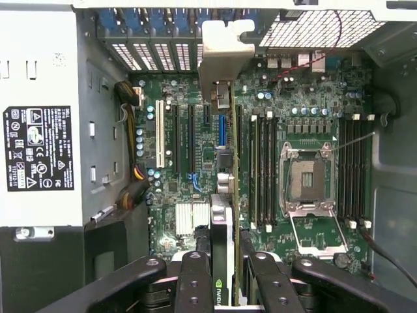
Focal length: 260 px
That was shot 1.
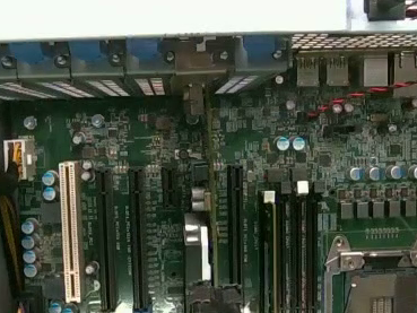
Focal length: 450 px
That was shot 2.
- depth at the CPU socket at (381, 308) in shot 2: 291 mm
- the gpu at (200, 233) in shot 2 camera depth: 213 mm
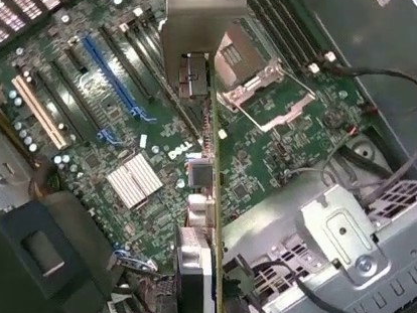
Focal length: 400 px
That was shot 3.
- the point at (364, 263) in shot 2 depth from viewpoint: 288 mm
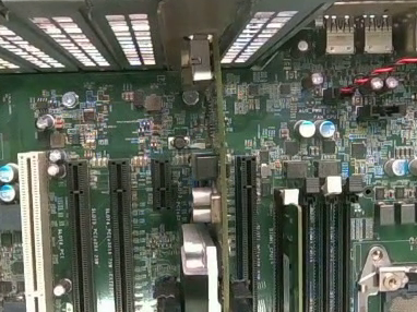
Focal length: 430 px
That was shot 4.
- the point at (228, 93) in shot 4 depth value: 212 mm
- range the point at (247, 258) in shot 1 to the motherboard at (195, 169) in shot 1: 235 mm
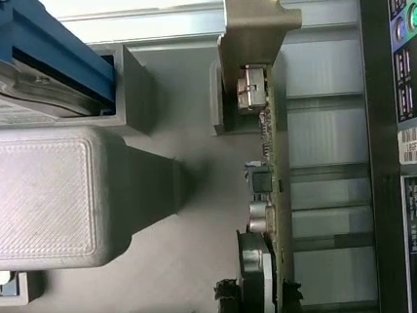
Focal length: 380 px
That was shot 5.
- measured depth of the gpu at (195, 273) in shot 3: 130 mm
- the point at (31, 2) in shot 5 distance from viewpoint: 113 mm
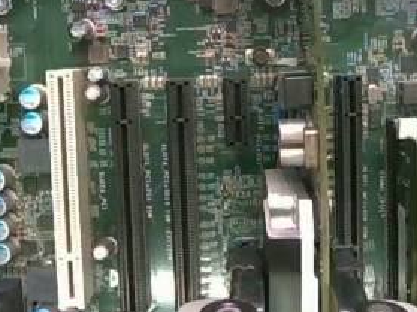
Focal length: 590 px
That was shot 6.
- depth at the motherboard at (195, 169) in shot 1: 342 mm
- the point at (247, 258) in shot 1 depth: 111 mm
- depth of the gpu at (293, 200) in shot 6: 147 mm
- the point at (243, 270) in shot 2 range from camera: 282 mm
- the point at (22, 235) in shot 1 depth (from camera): 194 mm
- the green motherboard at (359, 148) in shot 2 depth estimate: 286 mm
